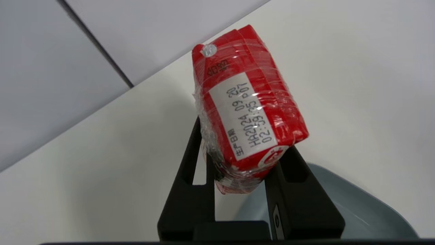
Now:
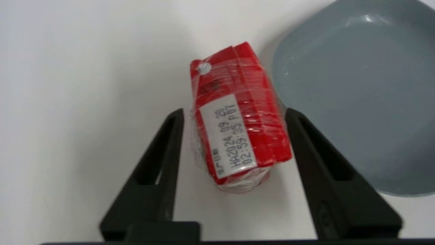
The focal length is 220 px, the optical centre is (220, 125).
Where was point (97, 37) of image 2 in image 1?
out of view
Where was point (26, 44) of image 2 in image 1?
out of view
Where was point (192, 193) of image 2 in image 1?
out of view
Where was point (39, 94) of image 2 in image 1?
out of view
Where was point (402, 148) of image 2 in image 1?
out of view
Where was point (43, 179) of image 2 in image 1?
out of view
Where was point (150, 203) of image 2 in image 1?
on the gripper
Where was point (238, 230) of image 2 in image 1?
out of view
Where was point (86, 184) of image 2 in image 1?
out of view
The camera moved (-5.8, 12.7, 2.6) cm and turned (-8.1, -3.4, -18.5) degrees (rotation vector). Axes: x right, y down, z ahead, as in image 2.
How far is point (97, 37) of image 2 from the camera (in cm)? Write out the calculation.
Same point in image 1: out of view, so can't triangulate
Depth by eye ≈ 20.1 cm
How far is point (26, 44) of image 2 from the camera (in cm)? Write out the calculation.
Same point in image 1: out of view, so can't triangulate
Depth by eye ≈ 20.2 cm
